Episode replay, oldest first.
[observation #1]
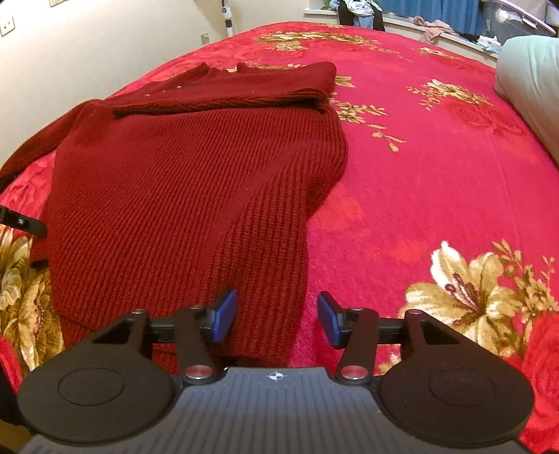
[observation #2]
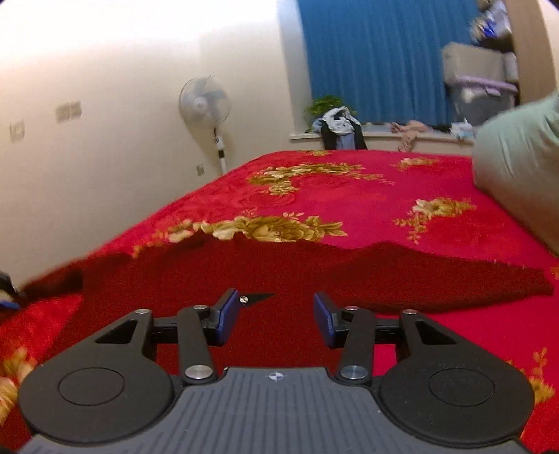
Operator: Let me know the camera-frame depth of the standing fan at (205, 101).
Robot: 178 cm
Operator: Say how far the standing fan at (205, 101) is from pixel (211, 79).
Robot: 18 cm
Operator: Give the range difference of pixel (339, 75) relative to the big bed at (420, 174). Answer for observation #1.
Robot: 22 cm
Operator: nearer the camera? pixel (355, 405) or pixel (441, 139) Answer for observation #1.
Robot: Pixel (355, 405)
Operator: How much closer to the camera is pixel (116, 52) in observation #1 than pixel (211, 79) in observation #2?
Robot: 60 cm
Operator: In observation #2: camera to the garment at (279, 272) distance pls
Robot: 43 cm
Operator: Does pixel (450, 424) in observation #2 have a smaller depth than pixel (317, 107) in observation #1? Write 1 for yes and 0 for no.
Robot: 1
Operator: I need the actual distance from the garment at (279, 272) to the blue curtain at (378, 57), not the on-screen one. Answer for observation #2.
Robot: 243 cm
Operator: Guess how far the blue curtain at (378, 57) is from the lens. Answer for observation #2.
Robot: 196 cm
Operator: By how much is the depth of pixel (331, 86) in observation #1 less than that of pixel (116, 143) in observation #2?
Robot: 101 cm
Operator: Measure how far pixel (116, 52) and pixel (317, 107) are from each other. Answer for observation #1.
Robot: 158 cm
